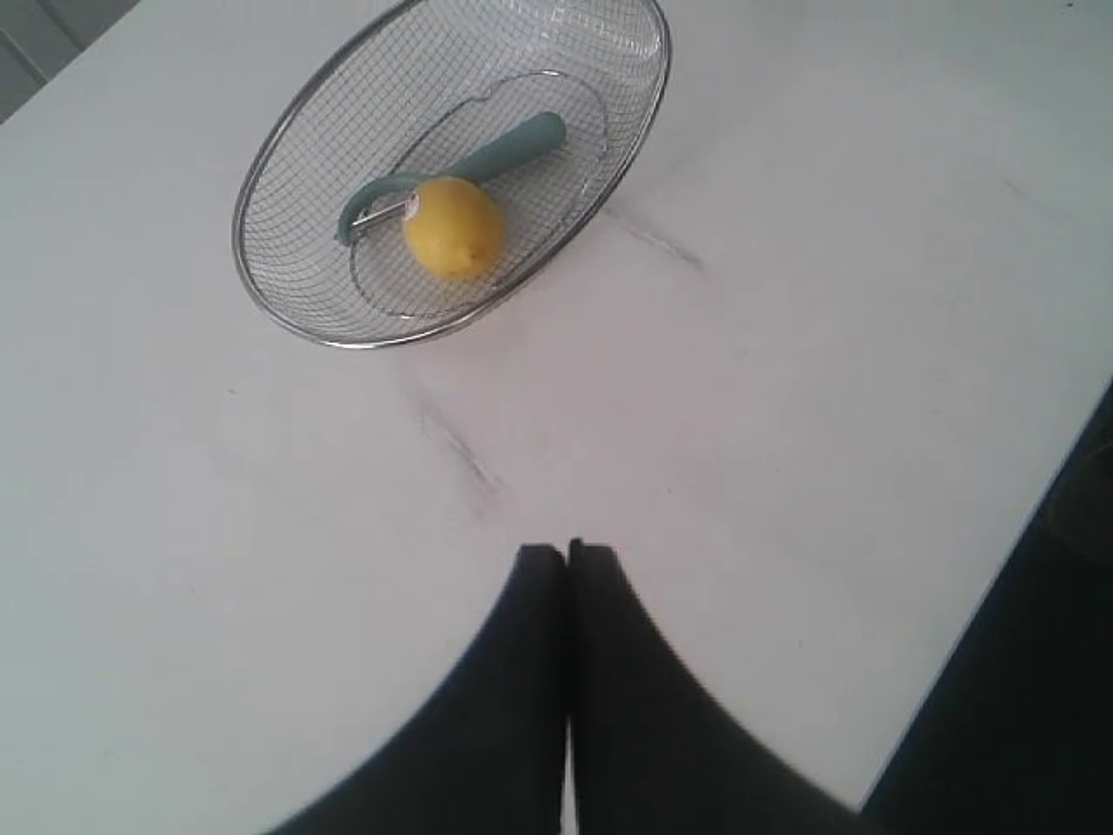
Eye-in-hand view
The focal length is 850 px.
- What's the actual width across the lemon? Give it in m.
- about 0.057 m
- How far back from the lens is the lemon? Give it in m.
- about 0.482 m
